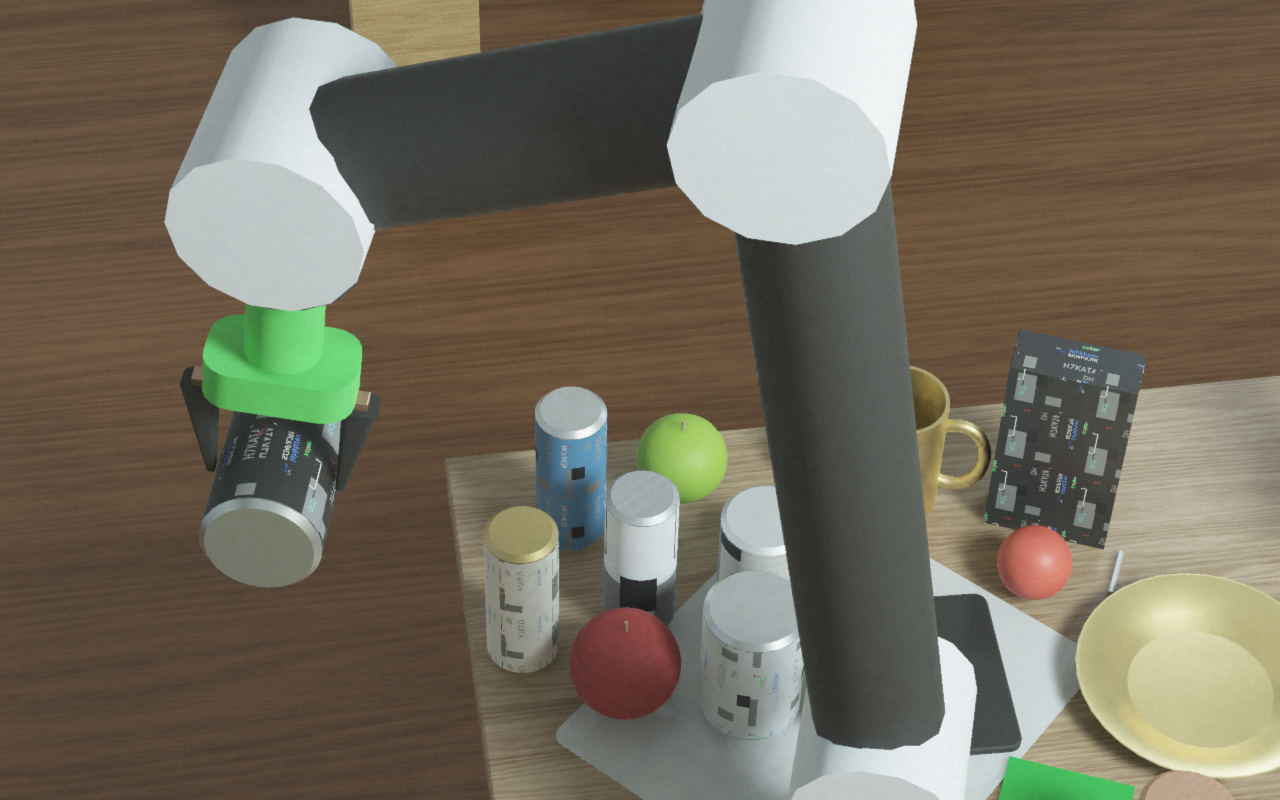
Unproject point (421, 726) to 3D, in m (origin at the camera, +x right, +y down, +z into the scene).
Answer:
(-0.219, 0.327, 2.706)

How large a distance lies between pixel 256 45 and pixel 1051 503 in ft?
2.709

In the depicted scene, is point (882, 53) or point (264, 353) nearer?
point (882, 53)

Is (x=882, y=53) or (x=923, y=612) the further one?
(x=923, y=612)

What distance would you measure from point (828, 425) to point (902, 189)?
1839mm

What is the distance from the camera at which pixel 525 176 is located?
1.383m

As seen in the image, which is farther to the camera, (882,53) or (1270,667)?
(1270,667)

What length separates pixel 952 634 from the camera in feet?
6.581

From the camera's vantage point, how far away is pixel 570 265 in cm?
316.7

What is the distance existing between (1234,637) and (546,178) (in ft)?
2.792

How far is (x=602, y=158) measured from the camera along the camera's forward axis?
4.465 ft

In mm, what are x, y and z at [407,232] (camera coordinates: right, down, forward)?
(-275, -198, 3200)

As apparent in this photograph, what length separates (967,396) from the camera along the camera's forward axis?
3034mm

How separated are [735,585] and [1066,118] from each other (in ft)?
5.274

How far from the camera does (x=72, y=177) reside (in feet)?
10.679

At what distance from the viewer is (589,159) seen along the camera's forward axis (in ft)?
4.475

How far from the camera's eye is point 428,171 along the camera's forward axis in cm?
140.1
